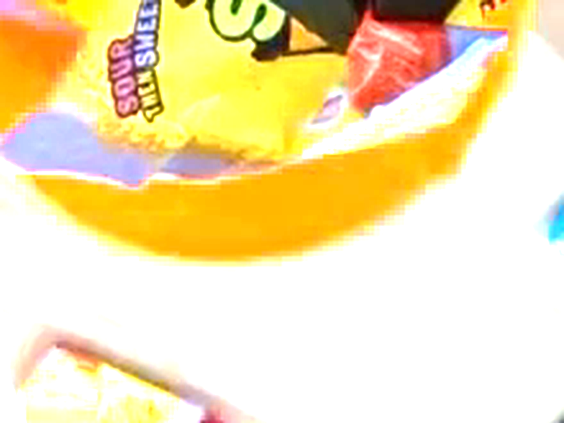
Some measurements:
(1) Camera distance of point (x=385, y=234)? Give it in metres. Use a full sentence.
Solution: Point (x=385, y=234) is at a depth of 0.403 m.
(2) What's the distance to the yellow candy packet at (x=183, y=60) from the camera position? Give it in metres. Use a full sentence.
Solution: Looking through the camera, the yellow candy packet at (x=183, y=60) is about 0.116 m away.
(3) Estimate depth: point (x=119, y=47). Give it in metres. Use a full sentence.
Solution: From the lens, point (x=119, y=47) is about 0.121 m away.
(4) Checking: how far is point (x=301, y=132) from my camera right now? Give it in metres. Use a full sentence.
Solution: Relative to the camera, point (x=301, y=132) sits at a depth of 0.108 m.
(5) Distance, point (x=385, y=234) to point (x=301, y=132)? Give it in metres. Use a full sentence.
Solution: The estimated distance from point (x=301, y=132) to point (x=385, y=234) is 0.300 m.
